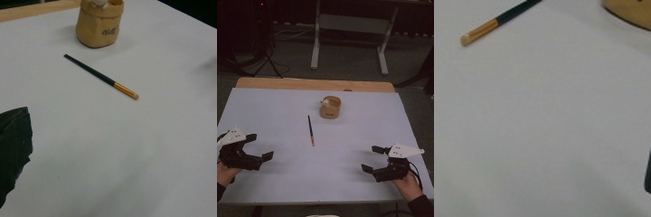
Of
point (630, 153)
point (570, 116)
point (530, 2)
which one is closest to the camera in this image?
point (630, 153)

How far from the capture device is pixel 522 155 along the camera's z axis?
210mm

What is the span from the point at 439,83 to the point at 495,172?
0.095 meters

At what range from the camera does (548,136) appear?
223 millimetres

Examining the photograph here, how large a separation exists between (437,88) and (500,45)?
0.072 metres

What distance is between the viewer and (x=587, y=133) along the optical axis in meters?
0.227

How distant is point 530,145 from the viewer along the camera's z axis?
0.710 ft

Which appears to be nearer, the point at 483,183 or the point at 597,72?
the point at 483,183

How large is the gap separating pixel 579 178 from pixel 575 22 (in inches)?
6.78

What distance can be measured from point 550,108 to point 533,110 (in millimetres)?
12

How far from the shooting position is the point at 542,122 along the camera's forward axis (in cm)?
23.2

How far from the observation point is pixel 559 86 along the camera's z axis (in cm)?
25.9

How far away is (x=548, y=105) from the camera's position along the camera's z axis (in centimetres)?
24.4

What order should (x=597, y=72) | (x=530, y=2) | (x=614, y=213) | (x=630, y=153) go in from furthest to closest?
(x=530, y=2)
(x=597, y=72)
(x=630, y=153)
(x=614, y=213)

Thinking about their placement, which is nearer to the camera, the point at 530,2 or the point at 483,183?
the point at 483,183

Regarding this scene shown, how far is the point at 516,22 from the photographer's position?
32.3 cm

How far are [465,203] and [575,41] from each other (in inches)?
6.95

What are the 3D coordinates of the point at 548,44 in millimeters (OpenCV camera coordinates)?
(4, -55, 298)

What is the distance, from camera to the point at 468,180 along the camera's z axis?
19.4 centimetres

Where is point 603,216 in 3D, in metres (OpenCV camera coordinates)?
(0.031, 0.056, 0.185)

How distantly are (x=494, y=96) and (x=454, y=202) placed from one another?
0.090 metres

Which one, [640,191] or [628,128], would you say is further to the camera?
[628,128]

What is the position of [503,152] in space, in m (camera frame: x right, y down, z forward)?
(-0.025, 0.027, 0.211)
